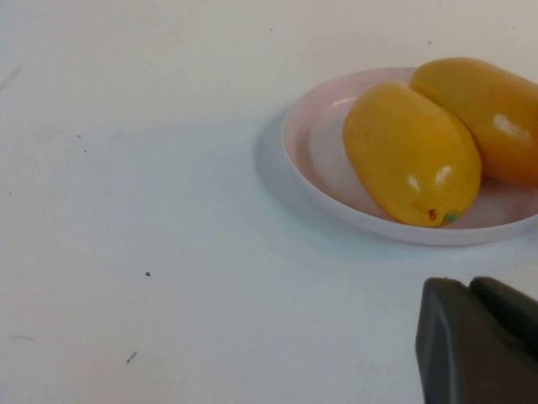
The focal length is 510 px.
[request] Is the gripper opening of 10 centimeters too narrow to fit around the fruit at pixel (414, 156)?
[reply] No.
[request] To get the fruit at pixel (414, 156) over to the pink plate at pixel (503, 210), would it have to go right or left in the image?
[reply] Right.
